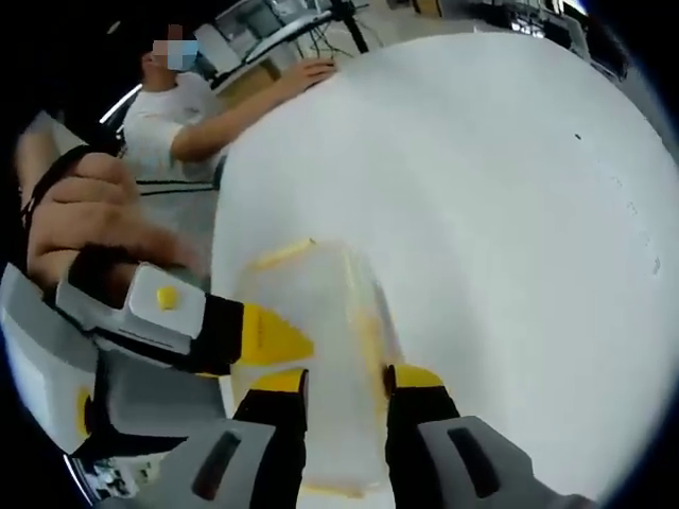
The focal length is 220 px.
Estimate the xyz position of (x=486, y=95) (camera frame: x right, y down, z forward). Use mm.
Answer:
(217, -252, 217)

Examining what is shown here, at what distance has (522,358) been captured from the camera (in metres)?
0.128

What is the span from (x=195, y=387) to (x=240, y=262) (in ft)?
0.646

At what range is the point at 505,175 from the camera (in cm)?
17.9

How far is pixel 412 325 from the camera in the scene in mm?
178

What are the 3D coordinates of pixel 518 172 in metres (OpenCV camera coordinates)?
(0.188, -0.097, 0.173)

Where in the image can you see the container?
[319, 350]

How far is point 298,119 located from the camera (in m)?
0.361

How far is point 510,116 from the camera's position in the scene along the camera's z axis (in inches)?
7.58

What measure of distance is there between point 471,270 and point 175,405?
1.240ft

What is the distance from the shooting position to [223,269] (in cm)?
30.1

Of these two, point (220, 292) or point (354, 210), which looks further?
point (220, 292)

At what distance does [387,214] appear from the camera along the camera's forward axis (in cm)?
22.1

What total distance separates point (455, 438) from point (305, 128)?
0.420m

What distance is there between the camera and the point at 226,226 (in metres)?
0.332

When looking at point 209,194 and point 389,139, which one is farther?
point 209,194

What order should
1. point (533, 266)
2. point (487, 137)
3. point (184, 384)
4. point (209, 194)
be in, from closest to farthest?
point (533, 266) < point (487, 137) < point (184, 384) < point (209, 194)

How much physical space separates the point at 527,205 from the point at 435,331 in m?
0.155
